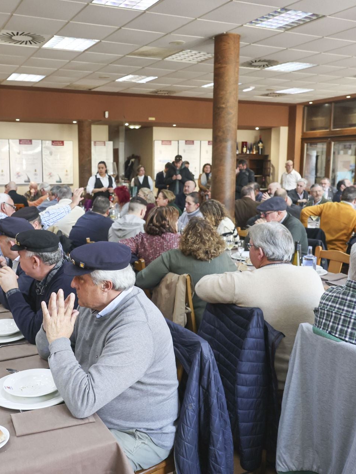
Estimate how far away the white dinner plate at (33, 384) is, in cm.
176.0
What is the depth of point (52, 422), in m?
1.53
